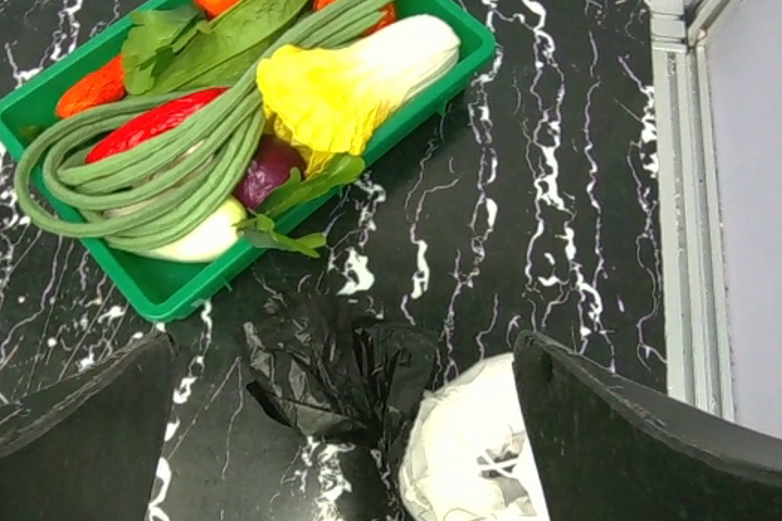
Input: Along the gripper's forward direction, how far do the fingertips have left to the shallow green plastic tray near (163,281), in mm? Return JSON.
Output: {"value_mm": 231}
Input: How far forward along the gripper's axis does the black trash bag near (342,378) sit relative to the gripper's fingertips, in mm? Return JSON.
Output: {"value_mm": 141}
Input: How far do I need to slide sideways to line up with the black trash bag near (342,378), in mm? Return JSON. Positive means right.
Output: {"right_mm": -6}
Input: Operator question: is the shallow green plastic tray to the gripper's left in this view? Return JSON.
Output: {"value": true}
